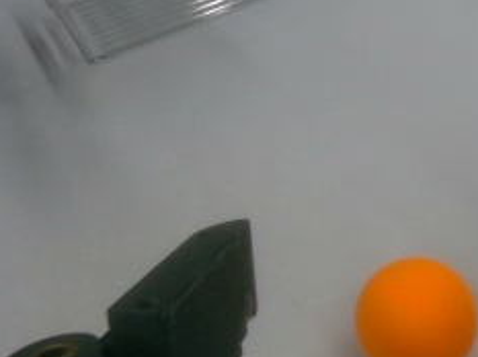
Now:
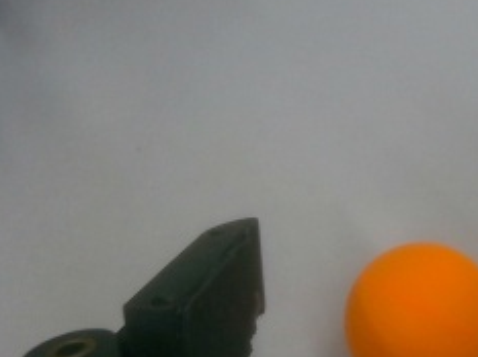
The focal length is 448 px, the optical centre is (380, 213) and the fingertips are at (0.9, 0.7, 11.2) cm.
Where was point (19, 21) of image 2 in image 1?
[73, 90]
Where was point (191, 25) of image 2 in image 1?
[218, 90]
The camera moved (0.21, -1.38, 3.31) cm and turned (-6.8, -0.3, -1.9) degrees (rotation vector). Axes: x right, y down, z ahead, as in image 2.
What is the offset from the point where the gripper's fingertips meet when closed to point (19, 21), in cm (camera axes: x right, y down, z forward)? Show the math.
In image 1: (73, 90)
Lens distortion: small
Corrected for the turn = (73, 90) rotated by (6.8, 0.3, 1.9) degrees = (69, 20)
Shift in x = 69 - 19 = 50 px
Pixels from centre = 69 - 380 = -311 px
Depth = (focal length × move right - pixels from centre × move ahead) / shift = (448 × 0.21 - (-311) × 3.31) / 50 = (94.08 - (-1029.41)) / 50 = 1123.49 / 50 = 22.5 cm
Right of the camera ≈ -18.4 cm
Down from the camera ≈ -9.7 cm
From the fingertips = (right, down, depth) - fingertips = (-18.4, -9.7, 22.5) - (0.9, 0.7, 11.2) = (-19.3, -10.4, 11.3) cm
Between the fingers? no
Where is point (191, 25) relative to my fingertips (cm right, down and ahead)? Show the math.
In image 1: (218, 90)
Lens distortion: small
Corrected for the turn = (218, 90) rotated by (6.8, 0.3, 1.9) degrees = (219, 25)
Shift in x = 219 - 191 = 28 px
Pixels from centre = 219 - 380 = -161 px
Depth = (focal length × move right - pixels from centre × move ahead) / shift = (448 × 0.21 - (-161) × 3.31) / 28 = (94.08 - (-532.91)) / 28 = 626.99 / 28 = 22.4 cm
Right of the camera = (x - centre x) × depth / focal length = (191 - 380) × 22.4 / 448 = -9.4 cm
Down from the camera = (y - centre y) × depth / focal length = (25 - 213) × 22.4 / 448 = -9.4 cm
From the fingertips = (right, down, depth) - fingertips = (-9.4, -9.4, 22.4) - (0.9, 0.7, 11.2) = (-10.3, -10.1, 11.2) cm
Between the fingers? no
